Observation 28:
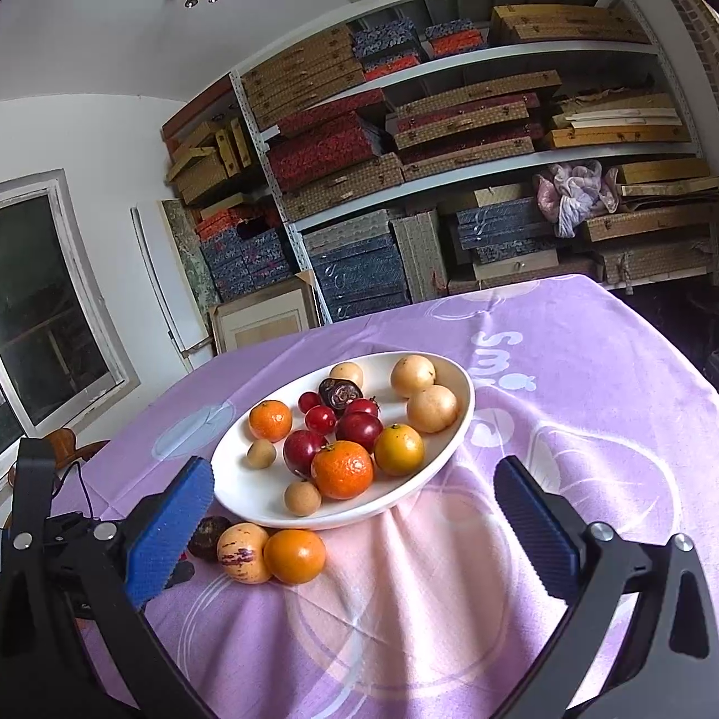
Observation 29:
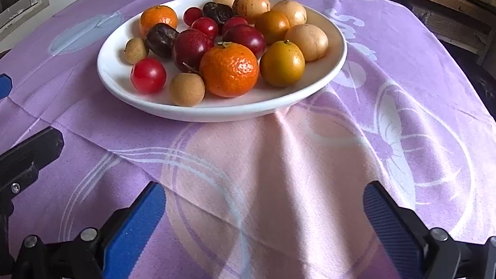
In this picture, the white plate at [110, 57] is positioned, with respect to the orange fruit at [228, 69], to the left.
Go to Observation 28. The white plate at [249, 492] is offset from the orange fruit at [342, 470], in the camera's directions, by 86 millimetres left, 41 millimetres down and 48 millimetres forward.
